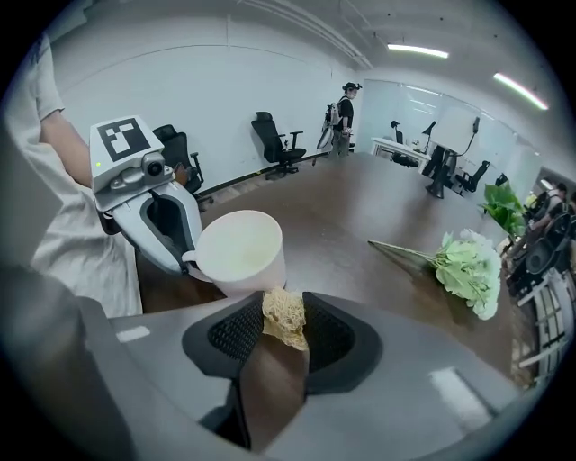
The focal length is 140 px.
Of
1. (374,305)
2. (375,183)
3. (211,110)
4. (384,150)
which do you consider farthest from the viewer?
(384,150)

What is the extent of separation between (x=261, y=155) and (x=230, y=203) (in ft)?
7.297

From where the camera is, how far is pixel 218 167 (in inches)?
72.16

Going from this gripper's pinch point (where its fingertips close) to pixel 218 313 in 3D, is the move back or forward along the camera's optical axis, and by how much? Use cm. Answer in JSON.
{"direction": "back", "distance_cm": 4.4}

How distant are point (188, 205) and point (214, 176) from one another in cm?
210.5

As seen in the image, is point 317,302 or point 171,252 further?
point 171,252

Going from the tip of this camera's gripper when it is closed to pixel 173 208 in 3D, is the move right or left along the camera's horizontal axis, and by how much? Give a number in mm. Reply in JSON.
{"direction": "left", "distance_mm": 132}

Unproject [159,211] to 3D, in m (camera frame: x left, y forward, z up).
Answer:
(0.159, 0.134, 0.020)

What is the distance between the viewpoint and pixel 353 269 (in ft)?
0.625

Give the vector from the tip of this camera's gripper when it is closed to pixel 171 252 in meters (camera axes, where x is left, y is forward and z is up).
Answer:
(0.105, 0.002, 0.028)

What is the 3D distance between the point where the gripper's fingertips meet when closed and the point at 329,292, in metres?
0.095

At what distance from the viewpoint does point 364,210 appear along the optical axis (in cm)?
30.0

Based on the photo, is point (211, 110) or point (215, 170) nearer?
point (211, 110)

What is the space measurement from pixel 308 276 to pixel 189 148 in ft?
6.947

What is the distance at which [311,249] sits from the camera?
22.2cm

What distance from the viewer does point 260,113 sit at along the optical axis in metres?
1.696

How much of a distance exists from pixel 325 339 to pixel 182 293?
0.678 ft

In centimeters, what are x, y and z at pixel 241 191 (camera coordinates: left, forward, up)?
(66.4, 194.0, 53.4)

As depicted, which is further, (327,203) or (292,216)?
(327,203)

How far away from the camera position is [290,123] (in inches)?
85.81

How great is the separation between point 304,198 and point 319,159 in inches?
125.24

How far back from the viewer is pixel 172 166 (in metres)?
1.184

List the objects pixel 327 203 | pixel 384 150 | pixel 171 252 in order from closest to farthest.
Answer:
pixel 171 252 < pixel 327 203 < pixel 384 150

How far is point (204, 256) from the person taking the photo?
0.109m

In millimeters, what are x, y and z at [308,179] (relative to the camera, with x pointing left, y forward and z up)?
(-71, 424, 154)

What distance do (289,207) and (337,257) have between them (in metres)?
0.159

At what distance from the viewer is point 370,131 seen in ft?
9.903
